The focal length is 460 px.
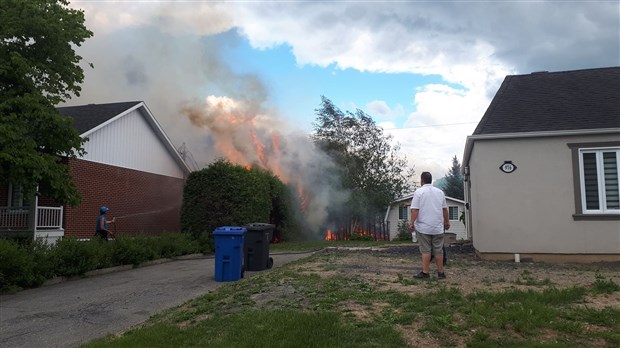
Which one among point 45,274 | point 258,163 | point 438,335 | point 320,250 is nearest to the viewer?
point 438,335

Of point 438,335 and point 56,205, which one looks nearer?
point 438,335

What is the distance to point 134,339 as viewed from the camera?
4809 millimetres

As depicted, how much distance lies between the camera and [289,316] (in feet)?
16.4

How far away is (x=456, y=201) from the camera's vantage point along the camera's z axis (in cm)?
3753

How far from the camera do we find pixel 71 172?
15.6m

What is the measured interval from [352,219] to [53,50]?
1977 cm

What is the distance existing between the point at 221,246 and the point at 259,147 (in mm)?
15264

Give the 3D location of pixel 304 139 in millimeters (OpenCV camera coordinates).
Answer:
(-316, -1984, 26656)

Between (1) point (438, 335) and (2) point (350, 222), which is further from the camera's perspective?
(2) point (350, 222)

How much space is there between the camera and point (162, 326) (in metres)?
5.22

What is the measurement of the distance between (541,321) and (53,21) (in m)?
10.8

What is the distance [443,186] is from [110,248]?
5341 centimetres

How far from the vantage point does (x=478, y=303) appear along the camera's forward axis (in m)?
5.00

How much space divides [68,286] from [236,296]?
16.0 feet

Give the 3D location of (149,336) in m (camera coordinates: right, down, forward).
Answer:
(-1.68, 1.71, 4.86)

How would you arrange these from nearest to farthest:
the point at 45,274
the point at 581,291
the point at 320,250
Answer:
the point at 581,291 → the point at 45,274 → the point at 320,250

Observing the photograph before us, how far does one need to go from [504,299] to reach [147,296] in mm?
5717

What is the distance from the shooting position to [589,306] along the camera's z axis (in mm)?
4879

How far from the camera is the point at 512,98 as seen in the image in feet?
38.8

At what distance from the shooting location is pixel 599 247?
9711mm

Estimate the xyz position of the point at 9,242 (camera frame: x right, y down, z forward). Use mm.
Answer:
(-5942, 1355, 9164)

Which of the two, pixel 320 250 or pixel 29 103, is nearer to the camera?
pixel 29 103
